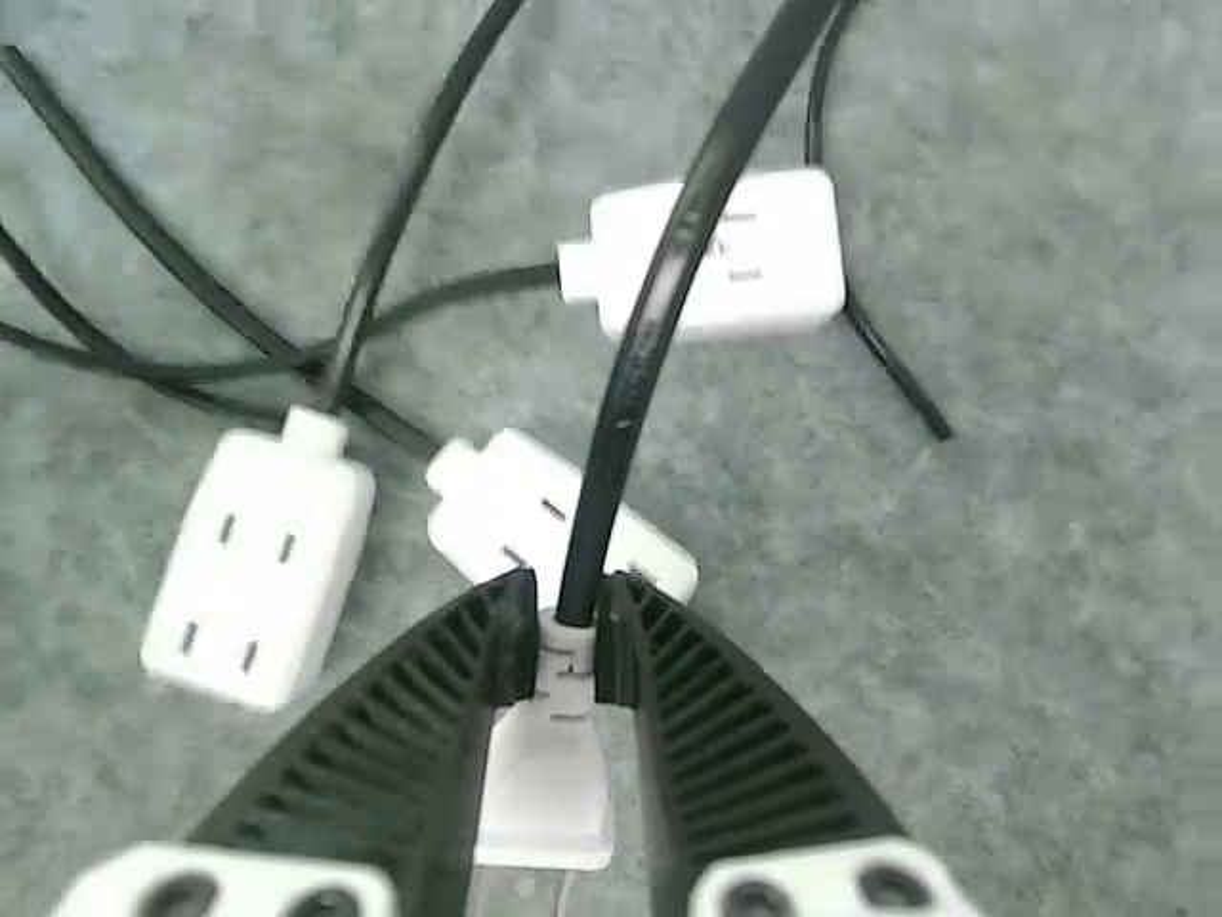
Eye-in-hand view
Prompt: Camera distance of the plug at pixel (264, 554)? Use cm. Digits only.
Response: 16.3

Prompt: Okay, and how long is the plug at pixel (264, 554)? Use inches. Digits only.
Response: 2.2

